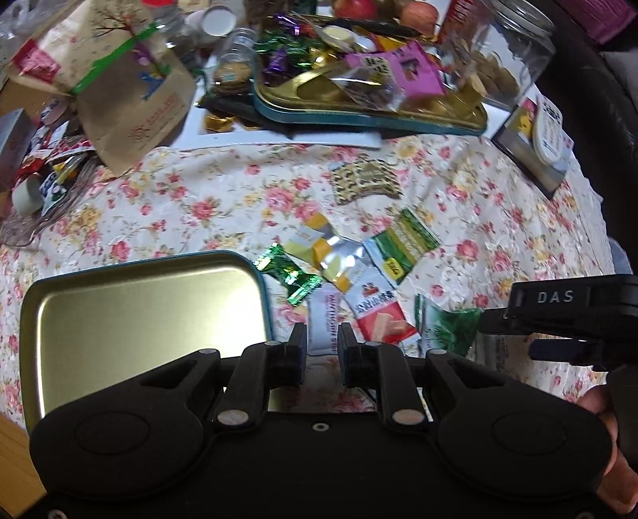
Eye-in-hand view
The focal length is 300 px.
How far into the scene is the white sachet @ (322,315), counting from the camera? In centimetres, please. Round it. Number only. 25
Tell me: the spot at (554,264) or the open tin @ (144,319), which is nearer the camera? open tin @ (144,319)
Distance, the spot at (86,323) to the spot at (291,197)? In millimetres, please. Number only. 263
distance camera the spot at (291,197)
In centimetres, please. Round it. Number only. 30
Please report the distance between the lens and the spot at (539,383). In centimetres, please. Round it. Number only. 25
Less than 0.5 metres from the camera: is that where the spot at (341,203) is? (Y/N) Y.
